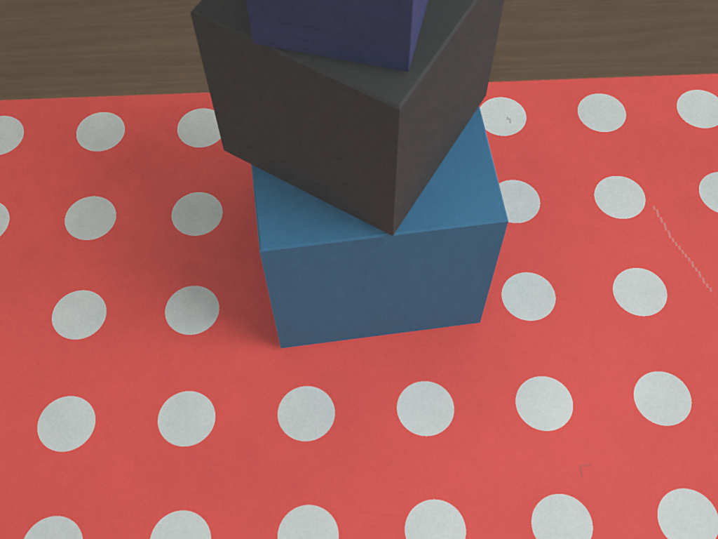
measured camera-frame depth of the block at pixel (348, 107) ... 16.1cm
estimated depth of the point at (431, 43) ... 16.0cm
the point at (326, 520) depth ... 21.9cm
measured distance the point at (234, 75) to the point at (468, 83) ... 5.0cm
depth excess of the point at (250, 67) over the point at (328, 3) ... 2.2cm
